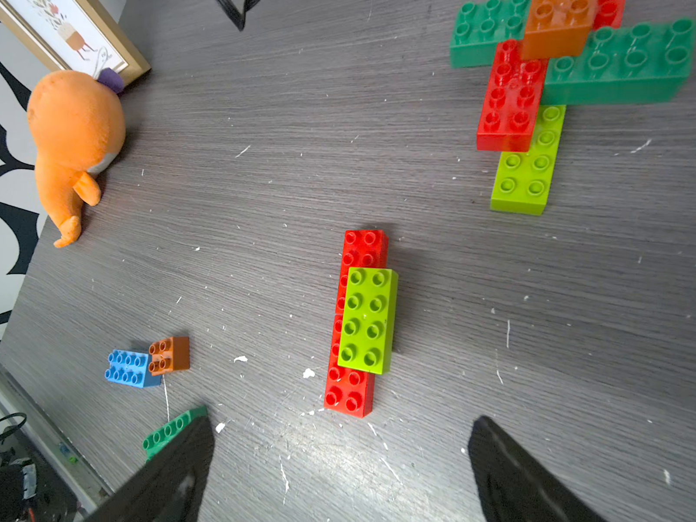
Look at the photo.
the lime lego brick at pixel (525,169) separation from fingertips: 18 centimetres
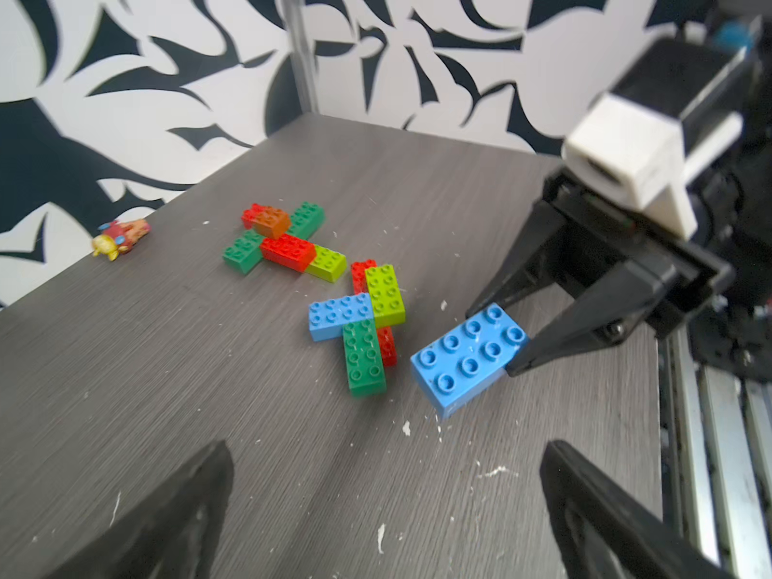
the lime brick at pixel (379,276) separation from fingertips: 27 centimetres
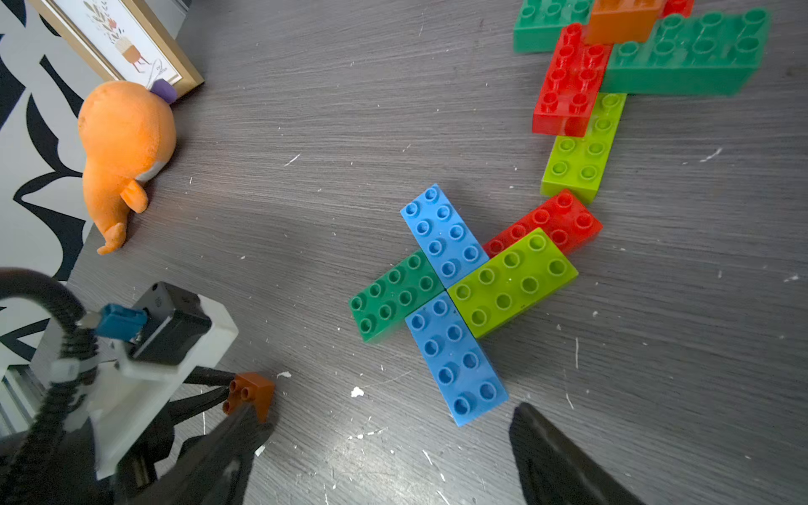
the orange square brick at pixel (621,22) separation from fingertips: 23 centimetres
